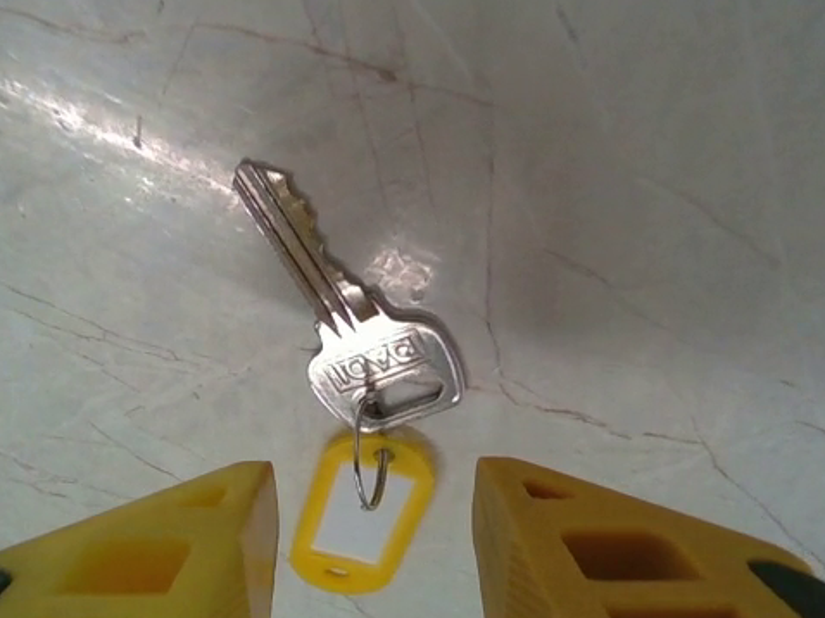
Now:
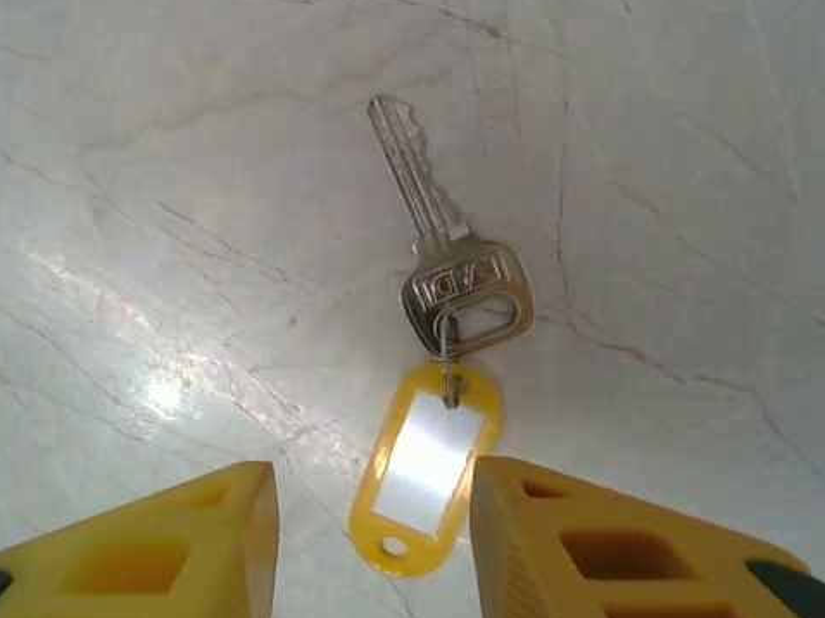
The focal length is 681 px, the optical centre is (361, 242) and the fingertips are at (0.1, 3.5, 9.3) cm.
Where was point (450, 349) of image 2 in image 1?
[372, 423]
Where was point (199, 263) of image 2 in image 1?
[74, 345]
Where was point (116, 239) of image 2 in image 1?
out of view
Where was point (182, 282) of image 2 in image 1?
[60, 363]
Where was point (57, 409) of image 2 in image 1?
out of view
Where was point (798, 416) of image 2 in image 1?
[749, 463]
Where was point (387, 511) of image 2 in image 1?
[327, 548]
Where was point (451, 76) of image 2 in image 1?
[336, 134]
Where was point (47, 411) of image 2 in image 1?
out of view
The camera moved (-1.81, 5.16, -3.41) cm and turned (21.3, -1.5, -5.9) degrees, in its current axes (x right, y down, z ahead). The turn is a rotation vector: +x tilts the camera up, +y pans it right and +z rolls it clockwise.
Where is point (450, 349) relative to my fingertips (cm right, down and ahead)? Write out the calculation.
Match in image 1: (372, 423)
Lens distortion: small
Without the rotation = (372, 423) rotated by (-21.3, 1.5, 5.9) degrees = (357, 741)
Shift in y = 741 - 349 = 392 px
Pixels from centre = 741 - 242 = 499 px
Depth = (focal length * move down - pixels from centre * move ahead) / shift = (681 * 5.16 - 499 * (-3.41)) / 392 = (3513.96 - (-1701.59)) / 392 = 5215.55 / 392 = 13.3 cm
Right of the camera = (x - centre x) * depth / focal length = (450 - 361) * 13.3 / 681 = 1.7 cm
Down from the camera = (y - centre y) * depth / focal length = (349 - 242) * 13.3 / 681 = 2.1 cm
Offset = (right, down, depth) - fingertips = (1.7, 2.1, 13.3) - (0.1, 3.5, 9.3) = (1.6, -1.4, 4.0) cm
If I closed now, would that point be between the fingertips? no
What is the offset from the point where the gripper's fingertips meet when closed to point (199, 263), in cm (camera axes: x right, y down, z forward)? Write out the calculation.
Match in image 1: (74, 345)
Lens distortion: small
Without the rotation = (74, 345) rotated by (-21.3, 1.5, 5.9) degrees = (35, 595)
Shift in y = 595 - 263 = 332 px
Pixels from centre = 595 - 242 = 353 px
Depth = (focal length * move down - pixels from centre * move ahead) / shift = (681 * 5.16 - 353 * (-3.41)) / 332 = (3513.96 - (-1203.73)) / 332 = 4717.69 / 332 = 14.2 cm
Right of the camera = (x - centre x) * depth / focal length = (199 - 361) * 14.2 / 681 = -3.4 cm
Down from the camera = (y - centre y) * depth / focal length = (263 - 242) * 14.2 / 681 = 0.4 cm
Offset = (right, down, depth) - fingertips = (-3.4, 0.4, 14.2) - (0.1, 3.5, 9.3) = (-3.5, -3.1, 4.9) cm
If I closed now, would that point be between the fingertips? no
